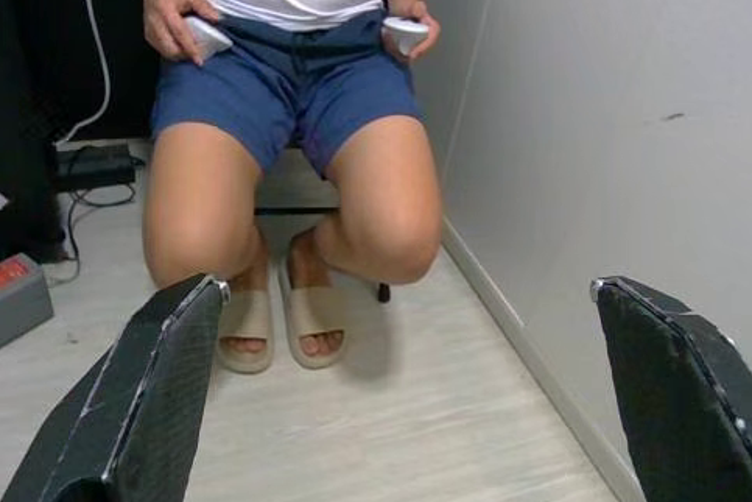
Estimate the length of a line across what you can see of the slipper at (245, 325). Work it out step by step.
True span ≈ 14.1 cm
Endpoints: (245, 292), (245, 373)
Span in pixels = 373 - 292 = 81 px
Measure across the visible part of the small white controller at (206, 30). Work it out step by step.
True span ≈ 5.1 cm
Endpoints: (199, 17), (217, 51)
Span in pixels = √((217 - 199)² + (51 - 17)²) = 38 px
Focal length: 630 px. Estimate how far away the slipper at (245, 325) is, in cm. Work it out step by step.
Distance from the camera = focal length · true span / span in pixels = 630 · 14.1 / 81 = 109.7 cm
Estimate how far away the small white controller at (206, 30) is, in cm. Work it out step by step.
Distance from the camera = focal length · true span / span in pixels = 630 · 5.1 / 38 = 84.6 cm
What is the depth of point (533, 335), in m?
1.150
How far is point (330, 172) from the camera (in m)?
0.908
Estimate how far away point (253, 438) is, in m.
0.998
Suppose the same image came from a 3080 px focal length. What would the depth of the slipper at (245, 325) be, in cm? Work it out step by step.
Distance from the camera = focal length · true span / span in pixels = 3080 · 14.1 / 81 = 536.1 cm
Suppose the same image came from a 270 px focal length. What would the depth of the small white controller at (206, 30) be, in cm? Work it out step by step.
Distance from the camera = focal length · true span / span in pixels = 270 · 5.1 / 38 = 36.2 cm
